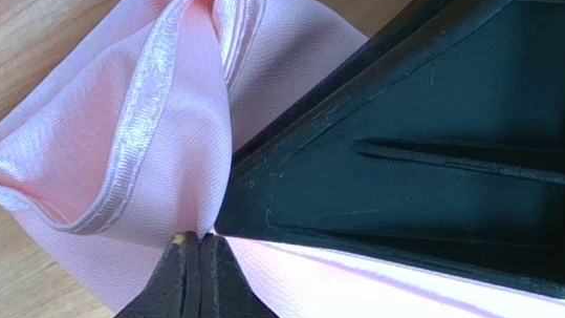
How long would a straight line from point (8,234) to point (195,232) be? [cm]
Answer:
5.2 cm.
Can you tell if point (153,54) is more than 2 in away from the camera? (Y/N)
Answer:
Y.
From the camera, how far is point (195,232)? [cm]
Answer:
14.2 cm.
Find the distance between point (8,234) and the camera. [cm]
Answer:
16.0 cm.
